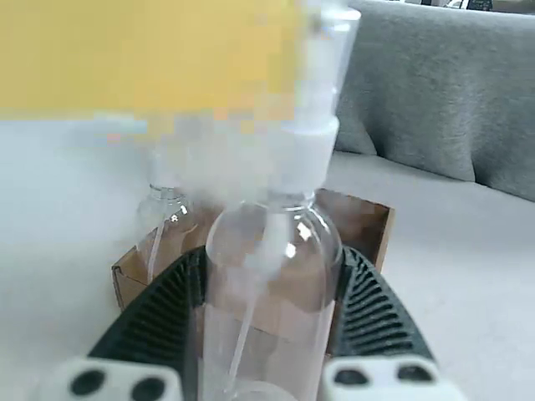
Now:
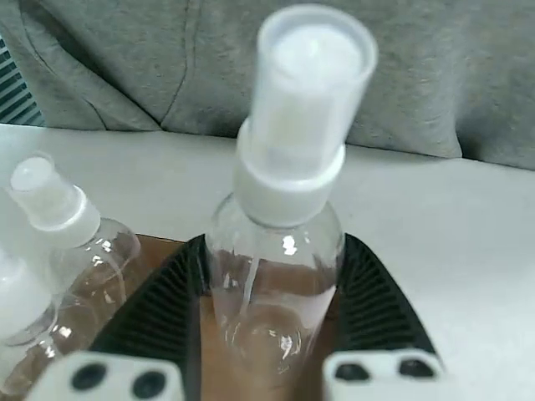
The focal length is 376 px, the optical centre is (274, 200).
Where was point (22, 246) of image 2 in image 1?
[137, 175]
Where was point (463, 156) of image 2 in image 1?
[476, 181]
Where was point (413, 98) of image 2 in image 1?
[444, 117]
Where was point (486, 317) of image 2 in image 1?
[478, 272]
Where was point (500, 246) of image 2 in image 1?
[496, 237]
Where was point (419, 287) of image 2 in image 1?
[430, 248]
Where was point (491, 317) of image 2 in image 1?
[481, 272]
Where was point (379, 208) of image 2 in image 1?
[406, 200]
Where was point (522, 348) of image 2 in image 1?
[502, 293]
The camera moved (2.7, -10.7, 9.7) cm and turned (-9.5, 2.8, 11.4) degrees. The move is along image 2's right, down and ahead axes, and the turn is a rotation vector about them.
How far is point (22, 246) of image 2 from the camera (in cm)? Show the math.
Match in image 1: (137, 175)
Lens distortion: small
Without the rotation = (137, 175) rotated by (9.5, -2.8, -11.4) degrees = (104, 141)
Shift in y = 141 - 246 = -105 px
Pixels from centre = 141 - 200 = -59 px
Depth = (focal length * move down - pixels from centre * move ahead) / shift = (376 * (-10.7) - (-59) * 9.7) / (-105) = (-4023.2 - (-572.3)) / (-105) = -3450.9 / (-105) = 32.9 cm
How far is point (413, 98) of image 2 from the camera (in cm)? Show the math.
Match in image 1: (444, 117)
Lens distortion: small
Without the rotation = (444, 117) rotated by (9.5, -2.8, -11.4) degrees = (405, 19)
Shift in y = 19 - 98 = -79 px
Pixels from centre = 19 - 200 = -181 px
Depth = (focal length * move down - pixels from centre * move ahead) / shift = (376 * (-10.7) - (-181) * 9.7) / (-79) = (-4023.2 - (-1755.7)) / (-79) = -2267.5 / (-79) = 28.7 cm
